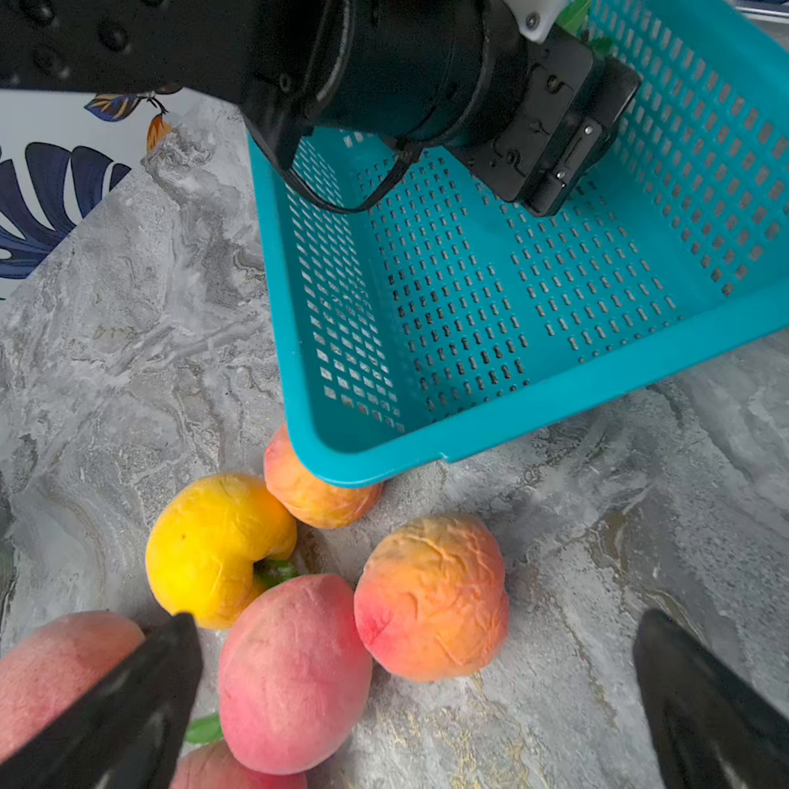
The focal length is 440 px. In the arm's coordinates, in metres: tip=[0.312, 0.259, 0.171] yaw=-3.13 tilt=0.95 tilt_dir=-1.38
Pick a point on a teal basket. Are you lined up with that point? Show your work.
Teal basket: pixel (465, 319)
Where the gripper would land if lowered vertically: (488, 631)
Gap right in the picture ~ -0.010 m
Gap up in the picture ~ 0.182 m
Picture right, in the arm's axes = (cos(yaw), sin(yaw)) = (cos(-3.13), sin(-3.13)) = (-1.000, -0.012)
Picture up, in the arm's axes = (-sin(yaw), cos(yaw)) = (0.012, -1.000)
Move = gap right * picture right + gap up * picture up = -0.010 * (-1.000, -0.012) + 0.182 * (0.012, -1.000) = (0.012, -0.182) m
Target = tip + move = (0.312, 0.259) + (0.012, -0.182) = (0.324, 0.077) m
Length of the move = sqrt(0.012**2 + (-0.182)**2) = 0.182 m
Lined up (within 0.02 m)? 0.182 >= 0.02, so no
